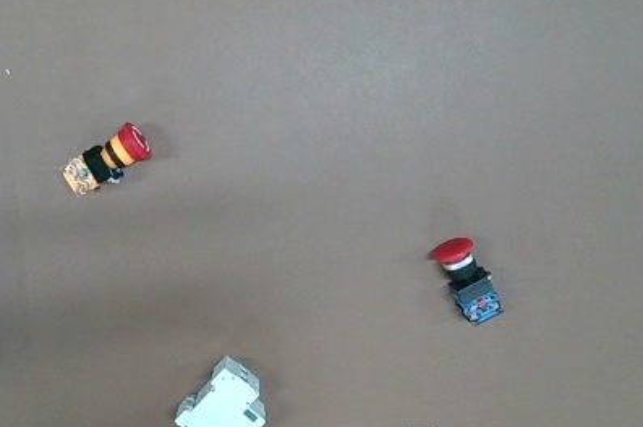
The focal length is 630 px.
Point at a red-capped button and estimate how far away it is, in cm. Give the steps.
Pixel: (451, 251)
Edges: (436, 260), (472, 242)
Apparent size = √((472 − 436)² + (260 − 242)²) = 40 px
Real size ≈ 3.7 cm
Depth = focal length × real size / apparent size = 630 × 3.7 / 40 = 58.3 cm
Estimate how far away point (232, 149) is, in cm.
59.3
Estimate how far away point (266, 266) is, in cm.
60.8
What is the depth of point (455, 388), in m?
0.63
